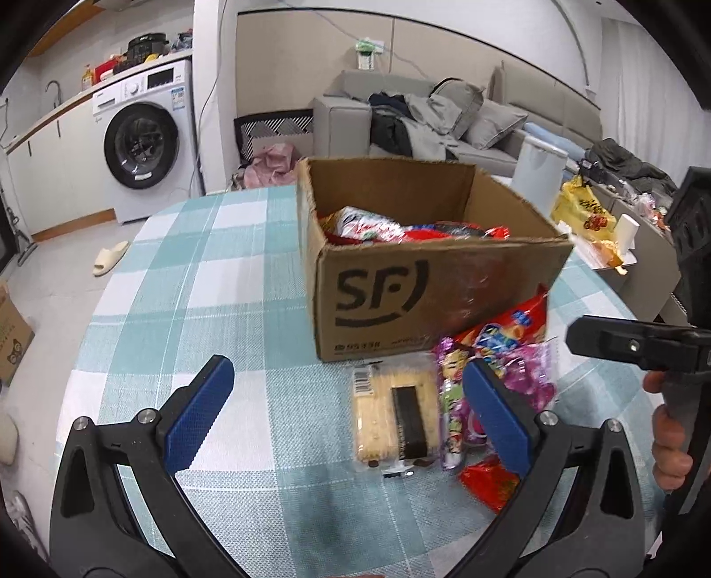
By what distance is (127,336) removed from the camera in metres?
0.217

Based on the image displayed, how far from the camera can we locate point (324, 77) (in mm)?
1684

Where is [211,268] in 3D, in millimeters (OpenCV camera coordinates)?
(-181, -25, 309)

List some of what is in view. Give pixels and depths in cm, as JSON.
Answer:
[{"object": "pale wafer pack", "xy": [393, 416], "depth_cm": 17.4}, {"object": "tabletop", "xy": [199, 267], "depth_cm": 30.9}, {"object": "cardboard box", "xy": [400, 289], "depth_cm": 17.5}]

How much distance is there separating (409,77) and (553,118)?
70.47 inches

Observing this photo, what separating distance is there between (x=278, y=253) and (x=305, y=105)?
208.5 cm

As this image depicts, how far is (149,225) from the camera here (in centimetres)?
38.8

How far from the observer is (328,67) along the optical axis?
162.8cm

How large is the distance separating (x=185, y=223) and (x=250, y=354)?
0.312 meters

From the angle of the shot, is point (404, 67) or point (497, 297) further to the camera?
point (404, 67)

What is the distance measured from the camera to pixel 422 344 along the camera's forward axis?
0.228 metres

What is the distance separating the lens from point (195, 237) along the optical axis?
36.0cm

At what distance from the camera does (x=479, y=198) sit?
308mm

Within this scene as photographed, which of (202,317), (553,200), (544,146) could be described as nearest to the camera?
(202,317)

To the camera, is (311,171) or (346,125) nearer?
(311,171)

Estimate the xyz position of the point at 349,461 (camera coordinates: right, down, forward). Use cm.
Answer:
(-0.3, 11.5, 15.7)

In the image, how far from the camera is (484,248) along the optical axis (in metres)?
0.155

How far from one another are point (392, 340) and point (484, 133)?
6.535 feet
